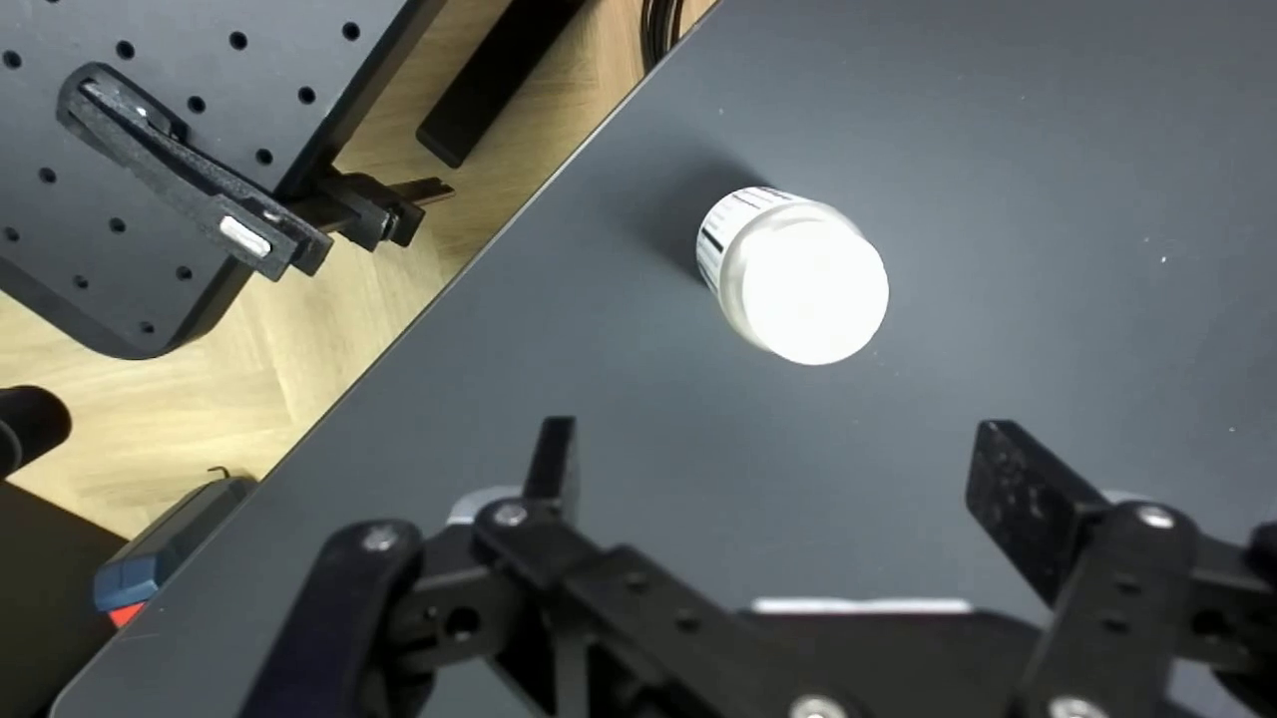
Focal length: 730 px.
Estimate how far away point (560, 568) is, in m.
0.095
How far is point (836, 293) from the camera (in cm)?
21.1
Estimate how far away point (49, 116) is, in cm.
28.1
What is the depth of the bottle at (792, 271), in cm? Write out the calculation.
Actual span ≈ 4.7 cm
Edge pixels: (735, 330), (846, 218)
Span in the image = √((846 - 735)² + (330 - 218)²) = 158 px
Distance = focal length · actual span / span in the image = 730 · 4.7 / 158 = 21.7 cm
